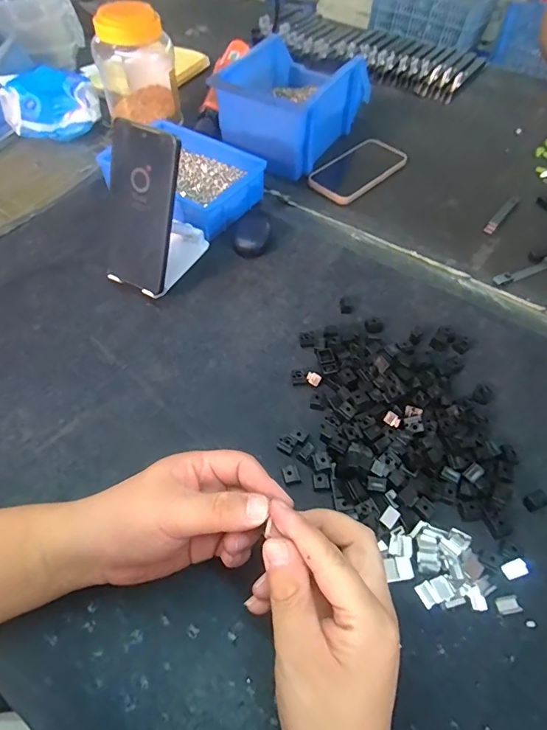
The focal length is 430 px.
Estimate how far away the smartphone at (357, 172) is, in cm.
64.6
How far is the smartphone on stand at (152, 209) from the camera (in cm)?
46.5
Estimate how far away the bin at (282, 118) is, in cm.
66.8
